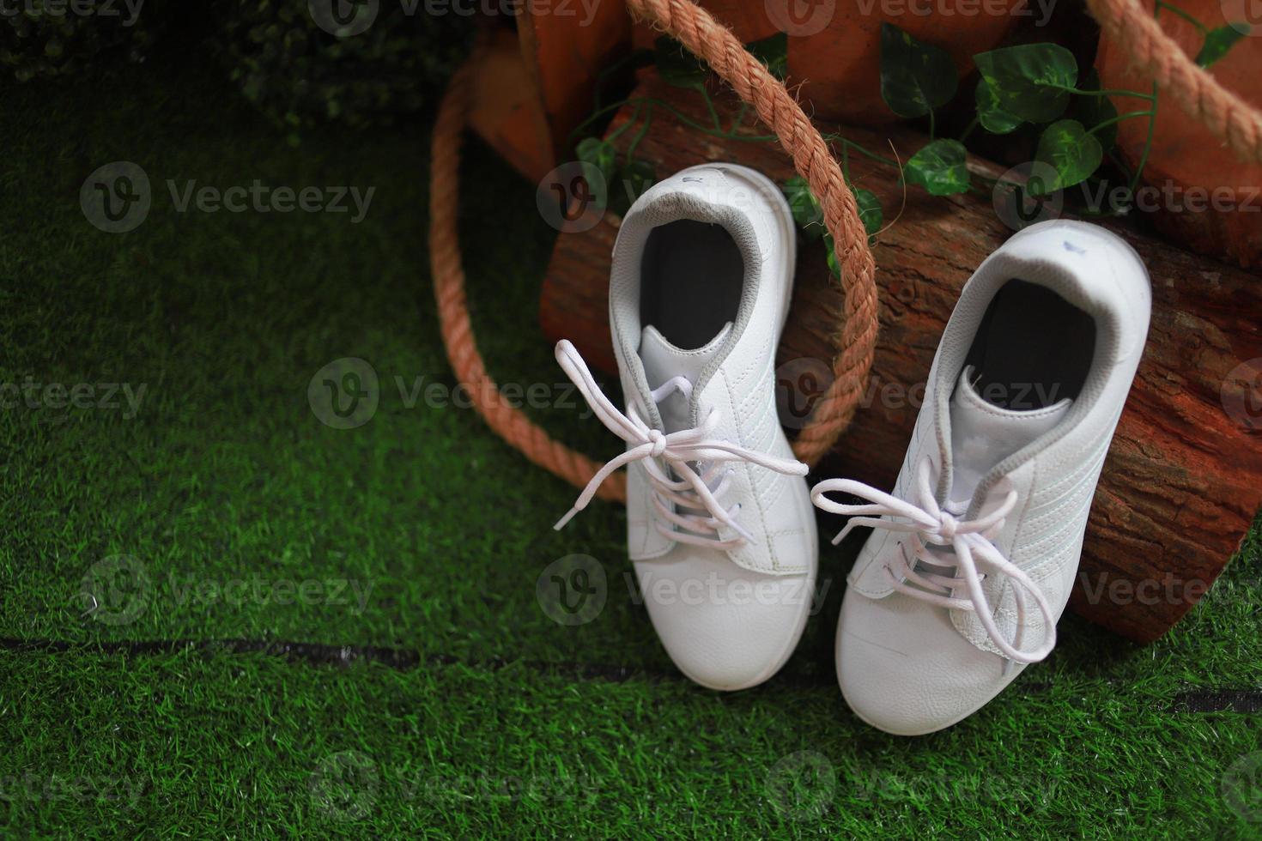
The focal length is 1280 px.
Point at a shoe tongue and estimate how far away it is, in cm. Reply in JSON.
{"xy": [990, 434], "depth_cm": 60.9}
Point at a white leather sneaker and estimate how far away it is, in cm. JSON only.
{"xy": [708, 421], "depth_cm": 63.2}
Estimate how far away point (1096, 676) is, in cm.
68.2
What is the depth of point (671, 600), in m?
0.681
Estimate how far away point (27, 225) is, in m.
0.774
